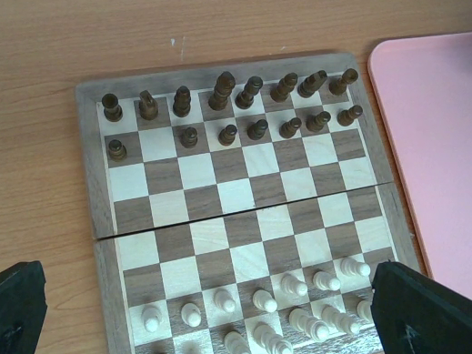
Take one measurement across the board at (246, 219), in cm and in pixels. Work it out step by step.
Actual size ≈ 28.5 cm
Opposite edges: (96, 238), (399, 201)
Size in pixels = sqrt((399 - 96)^2 + (238 - 201)^2) = 305 px
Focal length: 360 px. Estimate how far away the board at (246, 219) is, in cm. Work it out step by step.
Depth = focal length * actual size / size in pixels = 360 * 28.5 / 305 = 33.6 cm
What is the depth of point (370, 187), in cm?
34.3
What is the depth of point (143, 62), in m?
0.366
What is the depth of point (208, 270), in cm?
30.4
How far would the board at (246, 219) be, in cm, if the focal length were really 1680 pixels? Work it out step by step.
Depth = focal length * actual size / size in pixels = 1680 * 28.5 / 305 = 157.0 cm
